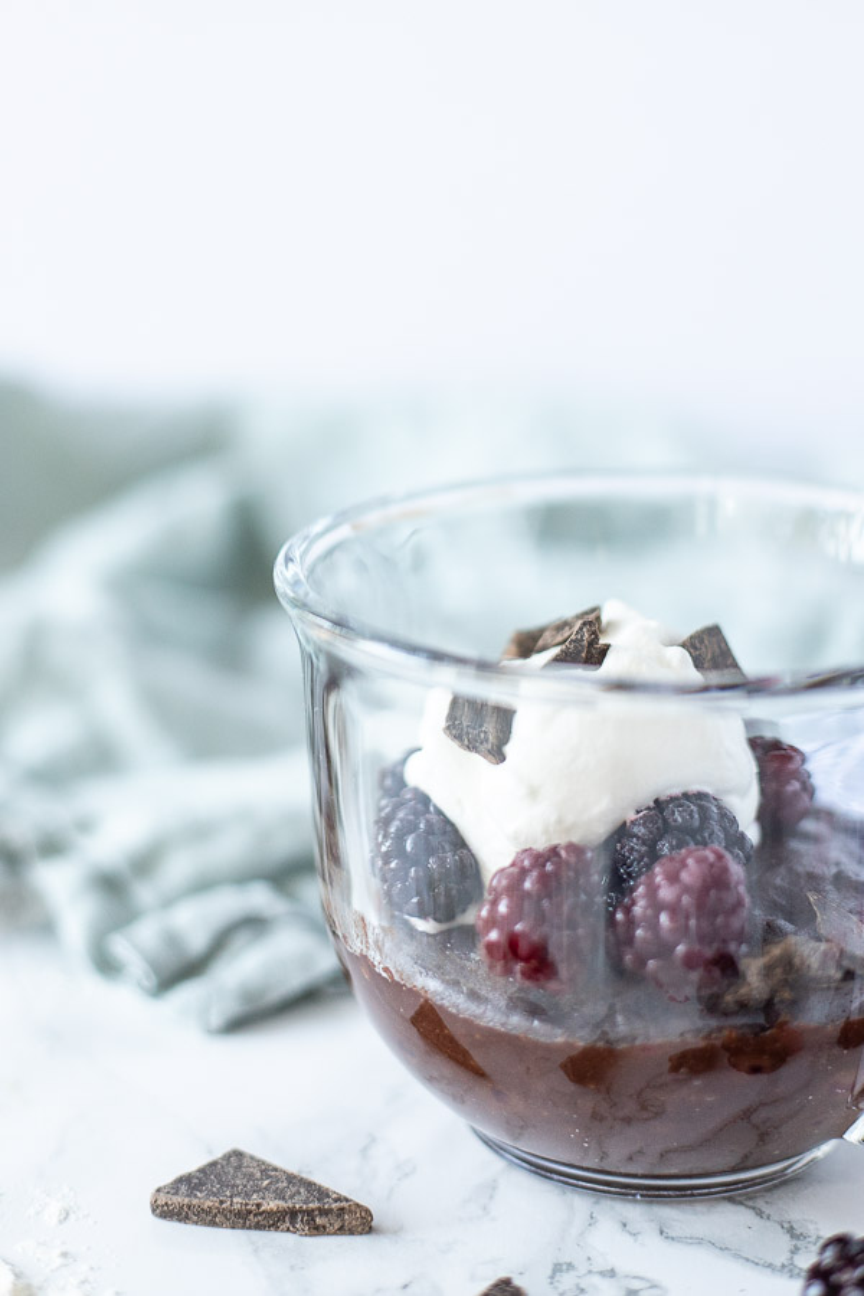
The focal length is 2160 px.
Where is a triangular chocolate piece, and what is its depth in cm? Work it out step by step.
Position in the image: (257, 1200)
Edges: (159, 1188), (369, 1214)
Size in the image = sqrt((369 - 159)**2 + (1214 - 1188)**2) = 212 px
Actual size ~ 3.2 cm
Depth = focal length * actual size / size in the image = 2160 * 3.2 / 212 = 32.6 cm
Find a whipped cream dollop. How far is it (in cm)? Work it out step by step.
Position in the image: (589, 755)
Edges: (434, 801), (739, 717)
Size in the image = sqrt((739 - 434)**2 + (801 - 717)**2) = 316 px
Actual size ~ 4.5 cm
Depth = focal length * actual size / size in the image = 2160 * 4.5 / 316 = 30.8 cm
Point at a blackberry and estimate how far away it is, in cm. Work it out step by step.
Position in the image: (421, 854)
Edges: (385, 771), (450, 922)
Size in the image = sqrt((450 - 385)**2 + (922 - 771)**2) = 164 px
Actual size ~ 2.4 cm
Depth = focal length * actual size / size in the image = 2160 * 2.4 / 164 = 31.6 cm
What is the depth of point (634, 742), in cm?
30.5
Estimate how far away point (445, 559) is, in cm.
40.3
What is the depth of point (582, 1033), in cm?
30.4
